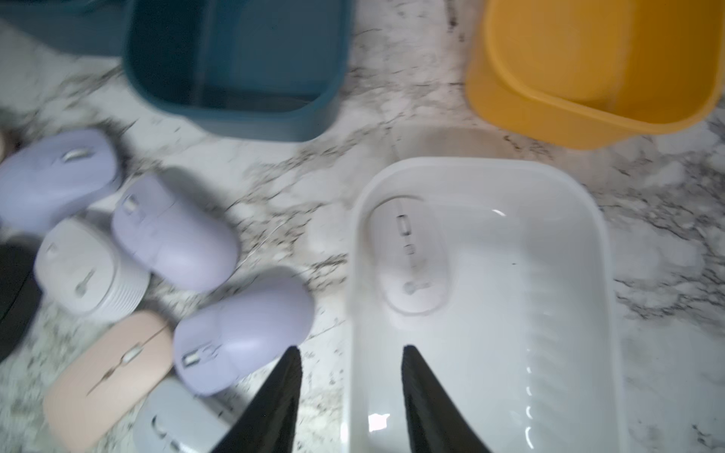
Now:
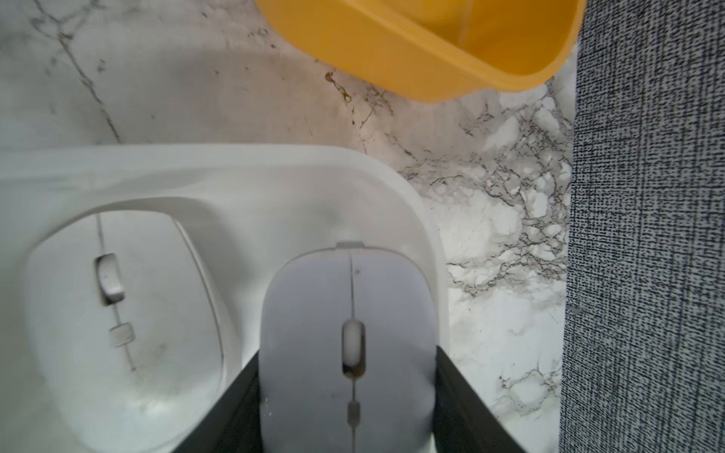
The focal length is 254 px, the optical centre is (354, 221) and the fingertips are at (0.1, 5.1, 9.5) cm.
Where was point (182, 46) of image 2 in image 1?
[431, 127]
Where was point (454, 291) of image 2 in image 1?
[619, 306]
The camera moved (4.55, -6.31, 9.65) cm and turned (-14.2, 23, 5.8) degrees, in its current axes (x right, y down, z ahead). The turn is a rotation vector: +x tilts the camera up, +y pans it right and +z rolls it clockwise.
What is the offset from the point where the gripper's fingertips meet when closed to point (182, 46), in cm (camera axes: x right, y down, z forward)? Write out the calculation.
Same point in image 1: (431, 127)
Lens distortion: small
Without the rotation = (431, 127) rotated by (14.2, -23, -5.8) degrees = (315, 48)
Disparity in x = 315 - 182 = 133 px
Pixels from centre = 315 - 354 = -39 px
Depth = (focal length * move right - pixels from centre * move ahead) / disparity = (254 * 4.55 - (-39) * 9.65) / 133 = (1155.7 - (-376.35)) / 133 = 1532.05 / 133 = 11.5 cm
Right of the camera: about -7.8 cm
Down from the camera: about -7.3 cm
From the fingertips = (right, down, depth) - fingertips = (-7.8, -7.3, 11.5) - (0.1, 5.1, 9.5) = (-7.9, -12.4, 2.0) cm
Between the fingers? no
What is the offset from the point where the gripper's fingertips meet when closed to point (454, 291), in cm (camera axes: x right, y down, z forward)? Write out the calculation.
Same point in image 1: (619, 306)
Lens distortion: small
Without the rotation = (619, 306) rotated by (14.2, -23, -5.8) degrees = (461, 212)
Disparity in y = 212 - 291 = -79 px
Pixels from centre = 212 - 221 = -9 px
Depth = (focal length * move down - pixels from centre * move ahead) / disparity = (254 * (-6.31) - (-9) * 9.65) / (-79) = (-1602.74 - (-86.85)) / (-79) = -1515.89 / (-79) = 19.2 cm
Right of the camera: about 7.6 cm
Down from the camera: about 5.0 cm
From the fingertips = (right, down, depth) - fingertips = (7.6, 5.0, 19.2) - (0.1, 5.1, 9.5) = (7.5, -0.1, 9.7) cm
Between the fingers? no
